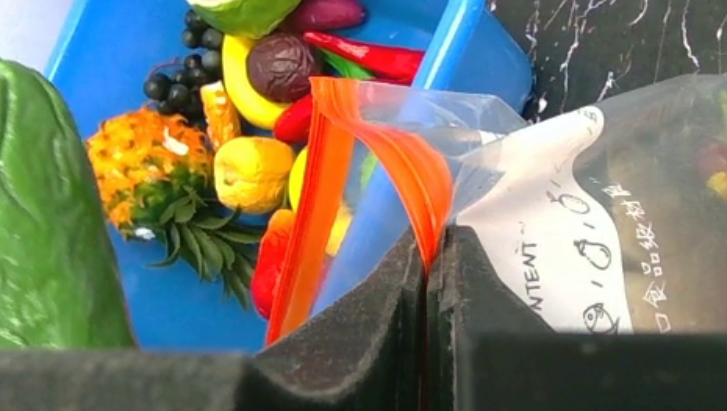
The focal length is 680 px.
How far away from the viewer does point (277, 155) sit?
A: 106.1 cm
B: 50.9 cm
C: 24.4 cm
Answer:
B
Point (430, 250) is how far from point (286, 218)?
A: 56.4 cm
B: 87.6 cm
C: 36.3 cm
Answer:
C
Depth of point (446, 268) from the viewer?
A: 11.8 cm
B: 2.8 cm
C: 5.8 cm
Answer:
A
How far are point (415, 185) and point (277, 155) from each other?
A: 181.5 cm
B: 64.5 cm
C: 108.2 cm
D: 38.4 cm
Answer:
D
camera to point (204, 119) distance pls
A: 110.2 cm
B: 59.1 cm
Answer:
B
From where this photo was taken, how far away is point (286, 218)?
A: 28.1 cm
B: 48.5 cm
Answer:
B
